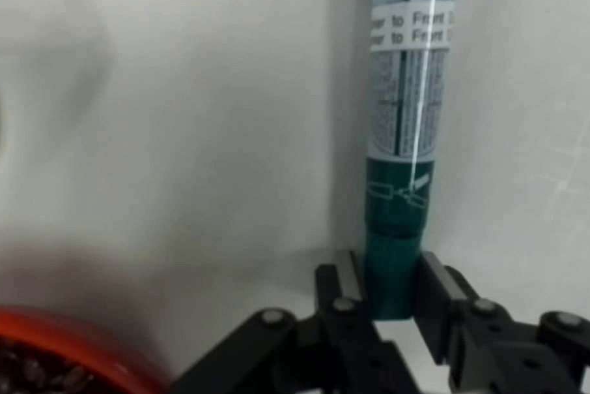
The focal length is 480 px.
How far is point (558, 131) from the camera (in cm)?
15.3
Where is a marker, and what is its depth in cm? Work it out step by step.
Pixel: (404, 120)
Edges: (367, 155), (434, 158)
Size in pixels = √((434 − 367)² + (158 − 155)²) = 67 px
Real size ≈ 1.9 cm
Depth = focal length × real size / size in pixels = 480 × 1.9 / 67 = 13.6 cm
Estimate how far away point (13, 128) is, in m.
0.154
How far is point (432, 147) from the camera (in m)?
0.138
